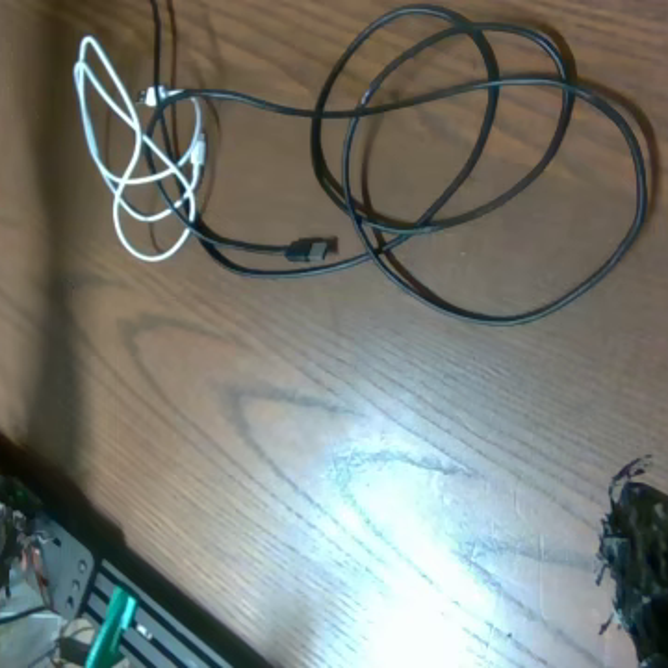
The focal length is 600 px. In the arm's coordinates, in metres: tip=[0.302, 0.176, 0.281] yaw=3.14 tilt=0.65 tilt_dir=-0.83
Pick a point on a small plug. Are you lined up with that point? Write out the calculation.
Small plug: at (308, 249)
Spot straight below the gripper: (515, 407)
Error right in the picture ≈ -0.132 m
Error up in the picture ≈ 0.101 m
Picture right, in the arm's axes = (cos(yaw), sin(yaw)) = (cos(3.14), sin(3.14)) = (-1.000, 0.002)
Picture up, in the arm's axes = (-sin(yaw), cos(yaw)) = (-0.002, -1.000)
Move = error right × picture right + error up × picture up = -0.132 × (-1.000, 0.002) + 0.101 × (-0.002, -1.000) = (0.132, -0.101) m
Target = tip + move = (0.302, 0.176) + (0.132, -0.101) = (0.434, 0.075) m
Distance to move = √(0.132² + (-0.101)²) = 0.166 m
Lined up (within 0.02 m)? 0.166 ≥ 0.02, so no
